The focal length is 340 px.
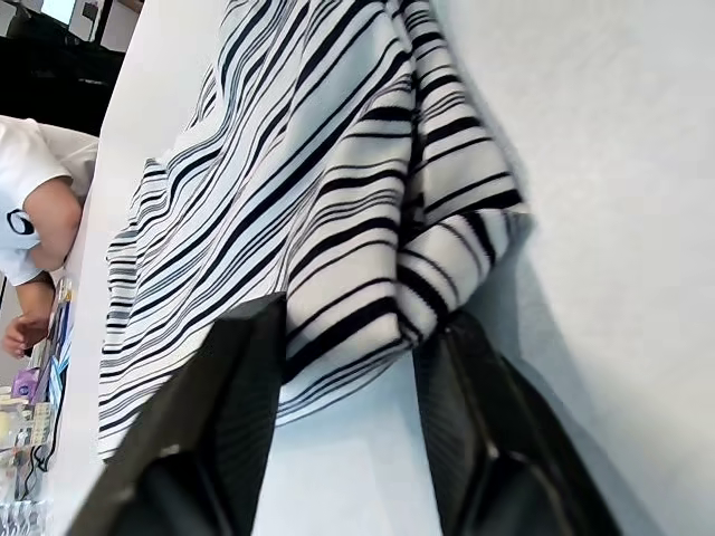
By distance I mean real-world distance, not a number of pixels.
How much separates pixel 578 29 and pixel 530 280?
6.5 centimetres

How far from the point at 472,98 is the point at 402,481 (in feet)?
0.368

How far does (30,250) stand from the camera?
73.7 cm

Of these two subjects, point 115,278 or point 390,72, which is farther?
point 115,278

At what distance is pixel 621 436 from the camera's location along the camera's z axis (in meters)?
0.069

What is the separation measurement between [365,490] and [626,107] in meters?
0.123

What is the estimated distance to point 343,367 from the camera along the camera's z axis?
78mm

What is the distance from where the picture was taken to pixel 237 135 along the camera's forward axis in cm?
18.3

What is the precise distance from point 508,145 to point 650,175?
3.2 centimetres

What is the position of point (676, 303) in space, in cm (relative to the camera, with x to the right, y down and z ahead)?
(6.2, 0.3, 6.6)

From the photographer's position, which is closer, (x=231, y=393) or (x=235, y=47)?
(x=231, y=393)

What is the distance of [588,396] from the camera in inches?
2.86

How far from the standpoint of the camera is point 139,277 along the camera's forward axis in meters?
0.265

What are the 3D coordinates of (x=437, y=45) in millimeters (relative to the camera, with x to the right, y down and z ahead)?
(24, -77, 107)

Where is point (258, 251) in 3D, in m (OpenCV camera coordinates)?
(-0.044, -0.016, 0.146)

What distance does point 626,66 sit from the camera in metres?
0.077

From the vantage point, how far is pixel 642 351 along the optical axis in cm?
6.8

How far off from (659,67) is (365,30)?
0.278 ft

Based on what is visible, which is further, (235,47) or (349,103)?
(235,47)

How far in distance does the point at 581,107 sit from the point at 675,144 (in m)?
0.022

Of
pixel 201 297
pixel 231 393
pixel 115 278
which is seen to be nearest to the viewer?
pixel 231 393

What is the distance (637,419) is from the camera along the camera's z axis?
6.8cm

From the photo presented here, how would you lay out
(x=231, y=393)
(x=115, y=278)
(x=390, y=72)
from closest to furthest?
(x=231, y=393), (x=390, y=72), (x=115, y=278)
